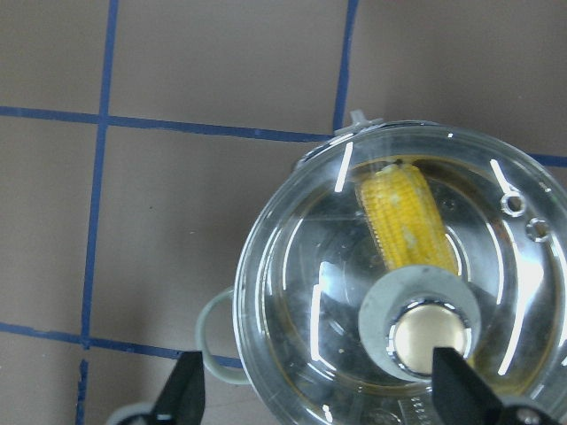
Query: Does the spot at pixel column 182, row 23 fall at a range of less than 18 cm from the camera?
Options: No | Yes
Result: No
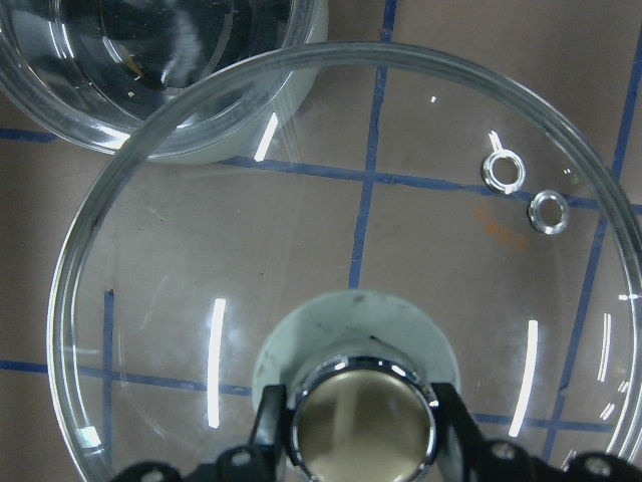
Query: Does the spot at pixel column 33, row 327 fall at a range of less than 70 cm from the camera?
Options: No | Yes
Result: Yes
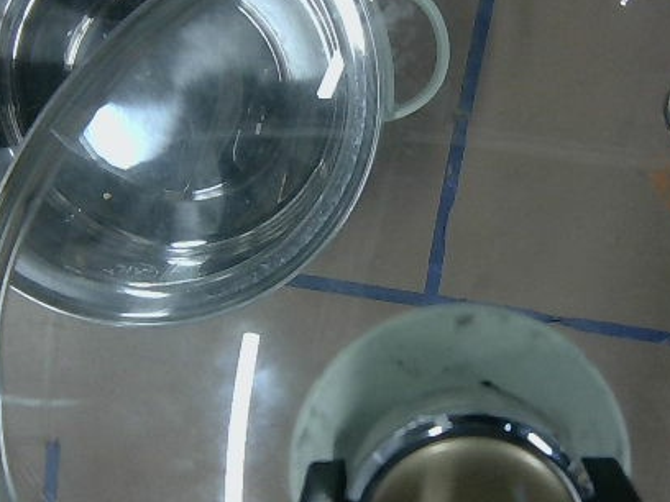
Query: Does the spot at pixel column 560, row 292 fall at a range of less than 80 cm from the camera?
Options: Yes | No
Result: Yes
